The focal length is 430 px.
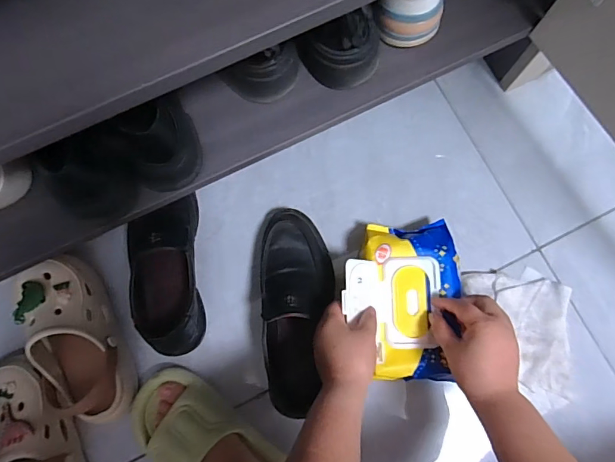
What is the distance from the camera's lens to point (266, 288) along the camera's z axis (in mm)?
562

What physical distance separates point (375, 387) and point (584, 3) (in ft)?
1.73

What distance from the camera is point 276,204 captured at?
2.100 feet

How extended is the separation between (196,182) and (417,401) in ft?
1.37

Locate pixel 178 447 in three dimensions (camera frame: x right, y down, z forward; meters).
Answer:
(-0.156, 0.261, 0.519)

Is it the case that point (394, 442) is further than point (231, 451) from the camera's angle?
Yes

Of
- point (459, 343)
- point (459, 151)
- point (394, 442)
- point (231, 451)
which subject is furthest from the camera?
point (459, 151)

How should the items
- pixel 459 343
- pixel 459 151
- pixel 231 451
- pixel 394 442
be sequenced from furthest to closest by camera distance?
pixel 459 151 → pixel 394 442 → pixel 231 451 → pixel 459 343

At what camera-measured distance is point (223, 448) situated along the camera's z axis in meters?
0.51

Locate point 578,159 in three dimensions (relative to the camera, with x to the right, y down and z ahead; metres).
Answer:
(0.415, -0.109, 0.658)

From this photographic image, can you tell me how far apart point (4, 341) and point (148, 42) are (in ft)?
1.69

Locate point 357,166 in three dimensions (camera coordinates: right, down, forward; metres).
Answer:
(0.076, -0.097, 0.651)

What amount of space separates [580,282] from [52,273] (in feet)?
2.39

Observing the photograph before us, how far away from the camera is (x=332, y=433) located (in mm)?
368

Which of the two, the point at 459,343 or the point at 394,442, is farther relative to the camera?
the point at 394,442

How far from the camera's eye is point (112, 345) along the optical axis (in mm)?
555

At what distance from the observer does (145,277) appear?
593 mm

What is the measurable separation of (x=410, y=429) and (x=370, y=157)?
391 mm

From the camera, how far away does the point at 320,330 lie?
479mm

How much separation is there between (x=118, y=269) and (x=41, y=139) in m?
0.35

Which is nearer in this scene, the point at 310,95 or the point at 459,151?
the point at 310,95

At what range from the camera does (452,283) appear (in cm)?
54.4

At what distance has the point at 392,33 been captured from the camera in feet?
1.67
